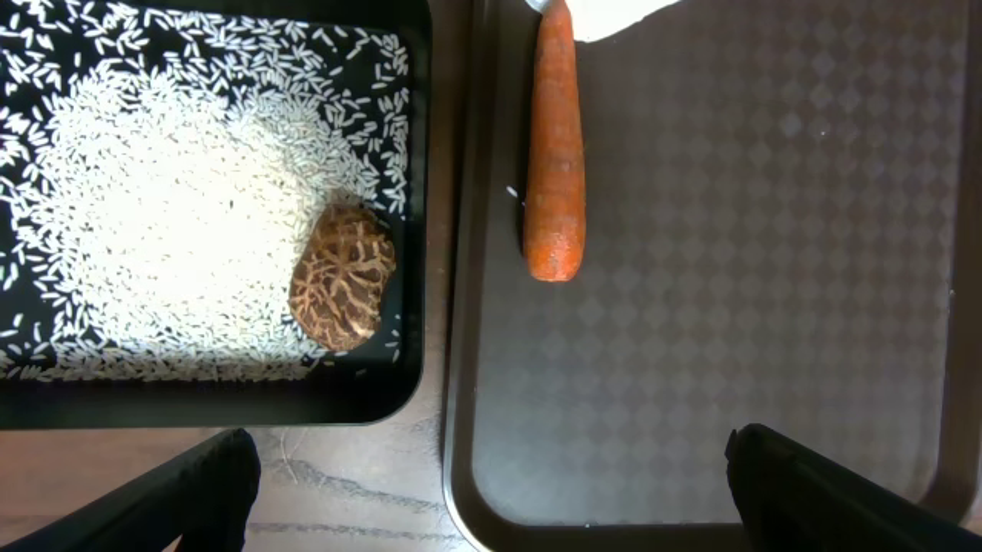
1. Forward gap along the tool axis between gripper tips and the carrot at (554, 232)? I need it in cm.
13.9 cm
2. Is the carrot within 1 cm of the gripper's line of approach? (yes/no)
No
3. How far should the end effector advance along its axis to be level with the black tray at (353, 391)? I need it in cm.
11.5 cm
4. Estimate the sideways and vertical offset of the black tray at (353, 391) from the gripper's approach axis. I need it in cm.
6.6 cm to the left / 7.9 cm down
